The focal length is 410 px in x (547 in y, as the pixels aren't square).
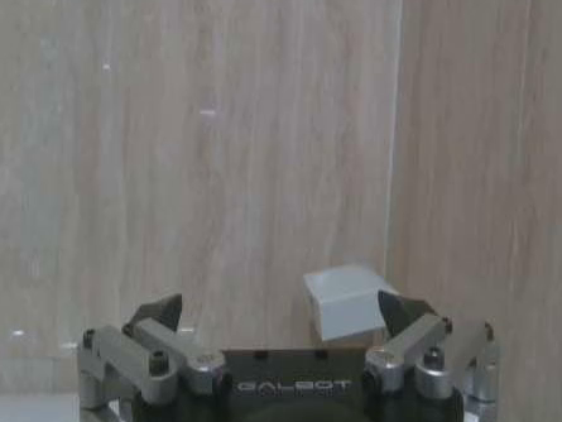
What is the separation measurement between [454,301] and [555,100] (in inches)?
8.02

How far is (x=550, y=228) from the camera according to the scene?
369 millimetres

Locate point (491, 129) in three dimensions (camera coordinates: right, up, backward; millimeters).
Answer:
(226, 66, -444)

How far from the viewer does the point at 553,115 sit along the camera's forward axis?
1.203 ft

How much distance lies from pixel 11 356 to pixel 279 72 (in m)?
0.416

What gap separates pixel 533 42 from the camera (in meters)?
0.391

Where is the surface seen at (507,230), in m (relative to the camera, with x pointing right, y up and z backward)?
(0.226, -0.014, -0.419)

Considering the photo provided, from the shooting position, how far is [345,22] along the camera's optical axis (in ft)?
1.833

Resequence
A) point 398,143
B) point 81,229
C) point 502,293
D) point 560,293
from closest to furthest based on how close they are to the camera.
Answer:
point 560,293 < point 502,293 < point 81,229 < point 398,143

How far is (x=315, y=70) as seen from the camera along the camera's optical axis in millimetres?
550

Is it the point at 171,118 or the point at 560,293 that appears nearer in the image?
the point at 560,293

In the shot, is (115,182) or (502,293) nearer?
(502,293)

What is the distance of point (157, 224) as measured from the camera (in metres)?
0.510

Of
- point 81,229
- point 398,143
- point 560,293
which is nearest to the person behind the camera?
point 560,293

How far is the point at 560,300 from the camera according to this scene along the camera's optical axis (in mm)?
358

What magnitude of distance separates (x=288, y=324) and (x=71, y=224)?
28.5 centimetres

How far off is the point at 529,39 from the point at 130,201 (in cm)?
45.4

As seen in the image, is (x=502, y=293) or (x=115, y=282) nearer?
(x=502, y=293)

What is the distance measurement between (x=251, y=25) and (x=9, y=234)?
13.99 inches

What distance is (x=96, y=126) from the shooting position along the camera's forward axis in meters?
0.499

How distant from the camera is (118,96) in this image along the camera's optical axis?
0.505 m

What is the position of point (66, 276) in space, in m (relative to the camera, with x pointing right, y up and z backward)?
(-0.258, -0.059, -0.489)

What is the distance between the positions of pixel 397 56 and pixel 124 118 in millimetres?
371
